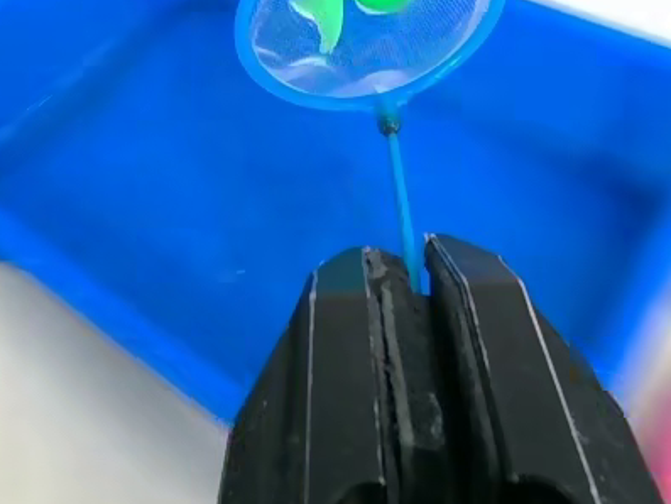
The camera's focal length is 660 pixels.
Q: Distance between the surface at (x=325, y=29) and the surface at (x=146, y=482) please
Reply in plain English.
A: The 3D distance between the surface at (x=325, y=29) and the surface at (x=146, y=482) comes to 170 mm.
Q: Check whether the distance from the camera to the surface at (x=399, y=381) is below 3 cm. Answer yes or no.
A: No
